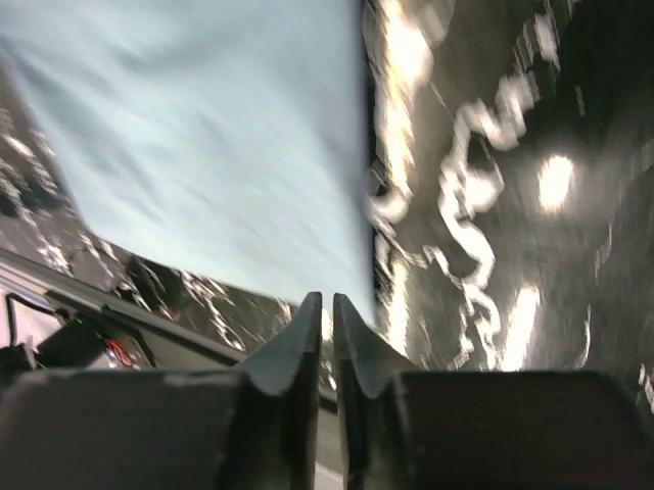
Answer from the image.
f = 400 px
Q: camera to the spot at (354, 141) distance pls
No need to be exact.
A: 19 cm
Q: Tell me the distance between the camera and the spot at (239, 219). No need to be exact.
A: 26 cm
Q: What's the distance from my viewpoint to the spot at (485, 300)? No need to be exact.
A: 20 cm
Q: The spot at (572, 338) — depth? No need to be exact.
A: 19 cm
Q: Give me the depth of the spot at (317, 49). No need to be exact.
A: 17 cm
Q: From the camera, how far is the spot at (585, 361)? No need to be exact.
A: 19 cm
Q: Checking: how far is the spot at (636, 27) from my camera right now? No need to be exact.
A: 12 cm
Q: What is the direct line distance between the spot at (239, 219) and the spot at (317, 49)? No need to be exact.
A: 12 cm
